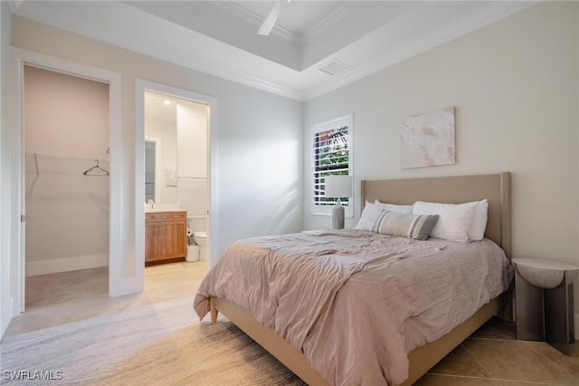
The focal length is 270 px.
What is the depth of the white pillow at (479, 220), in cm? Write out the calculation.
Edges: (485, 198), (475, 241)
Physical size ≈ 39.5 cm
Size in pixels = √((485 - 475)² + (241 - 198)²) = 44 px
Depth = focal length · physical size / size in pixels = 270 · 39.5 / 44 = 242.4 cm
